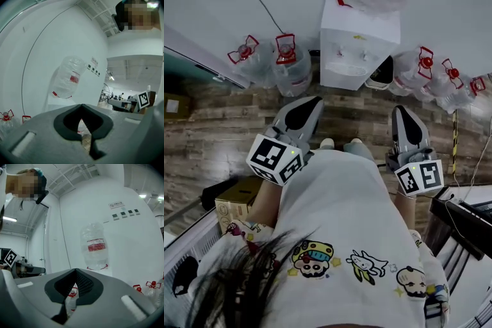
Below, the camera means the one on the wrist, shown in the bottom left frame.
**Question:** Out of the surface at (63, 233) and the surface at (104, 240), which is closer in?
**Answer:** surface at (104, 240)

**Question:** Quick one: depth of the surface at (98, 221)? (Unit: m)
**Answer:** 0.671

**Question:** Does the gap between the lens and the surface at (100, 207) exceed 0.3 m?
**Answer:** Yes

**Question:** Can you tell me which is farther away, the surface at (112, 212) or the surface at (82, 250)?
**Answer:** surface at (112, 212)

